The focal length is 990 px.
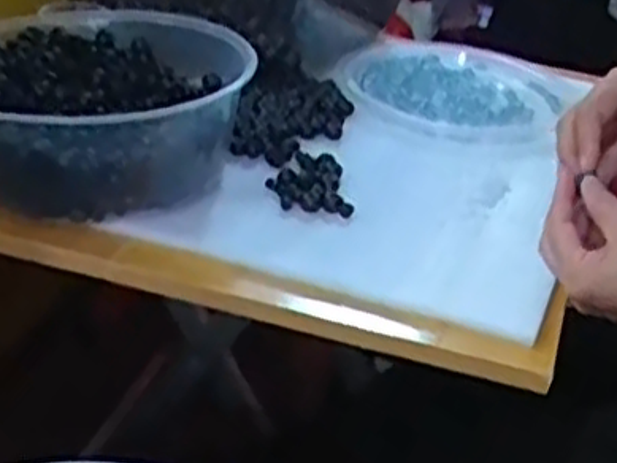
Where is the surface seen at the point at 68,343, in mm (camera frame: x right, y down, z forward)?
(-265, 124, 1116)

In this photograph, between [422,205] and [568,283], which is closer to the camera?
[568,283]

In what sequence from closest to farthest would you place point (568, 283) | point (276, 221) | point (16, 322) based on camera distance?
point (568, 283)
point (276, 221)
point (16, 322)

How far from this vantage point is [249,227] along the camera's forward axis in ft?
2.273

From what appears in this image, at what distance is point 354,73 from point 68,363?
1.512ft

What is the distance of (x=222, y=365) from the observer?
88.6cm

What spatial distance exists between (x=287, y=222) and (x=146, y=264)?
0.347 ft

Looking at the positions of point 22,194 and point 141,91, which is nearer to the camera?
point 22,194

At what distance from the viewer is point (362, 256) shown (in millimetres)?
689

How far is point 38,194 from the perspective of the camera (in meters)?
0.659

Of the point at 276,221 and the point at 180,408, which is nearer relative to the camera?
the point at 276,221

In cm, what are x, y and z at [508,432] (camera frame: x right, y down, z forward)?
(13.4, 13.5, 65.6)

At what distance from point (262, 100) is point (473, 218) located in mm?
228

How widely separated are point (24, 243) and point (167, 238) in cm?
9.6

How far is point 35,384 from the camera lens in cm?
109.8

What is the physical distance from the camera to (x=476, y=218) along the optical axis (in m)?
0.754

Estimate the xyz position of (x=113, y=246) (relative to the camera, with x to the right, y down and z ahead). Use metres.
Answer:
(-0.130, 0.010, 0.670)

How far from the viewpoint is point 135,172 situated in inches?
26.09

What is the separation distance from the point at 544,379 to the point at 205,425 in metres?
0.404

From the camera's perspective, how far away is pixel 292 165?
0.771m

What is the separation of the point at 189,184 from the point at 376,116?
0.775 ft

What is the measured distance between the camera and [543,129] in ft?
2.794

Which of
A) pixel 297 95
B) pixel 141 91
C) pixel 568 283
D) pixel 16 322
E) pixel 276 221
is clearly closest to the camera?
pixel 568 283
